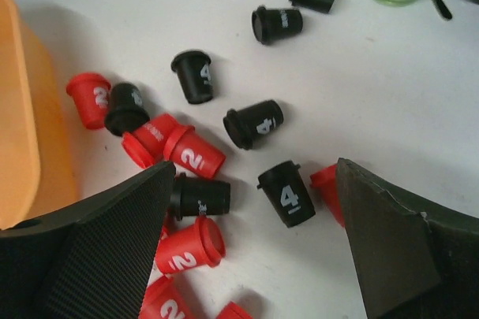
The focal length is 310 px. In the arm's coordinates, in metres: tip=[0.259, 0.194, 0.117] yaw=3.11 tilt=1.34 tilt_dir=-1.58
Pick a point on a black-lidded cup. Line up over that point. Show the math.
Black-lidded cup: pixel (281, 183)
Where the gripper would land: (258, 214)
Gap right in the image ≈ 0.019 m
Gap up in the image ≈ 0.016 m
Image right, in the arm's axes = (cos(yaw), sin(yaw)) = (cos(3.11), sin(3.11)) = (-1.000, 0.032)
Image up, in the arm's axes = (-sin(yaw), cos(yaw)) = (-0.032, -1.000)
Move = gap right × image right + gap up × image up = 0.019 × (-1.000, 0.032) + 0.016 × (-0.032, -1.000) = (-0.020, -0.015) m
Target = tip + move = (0.259, 0.194) + (-0.020, -0.015) = (0.239, 0.179) m
Length of the move = √((-0.020)² + (-0.015)²) = 0.025 m
Lined up before the move (within 0.02 m)? 0.025 ≥ 0.02, so no
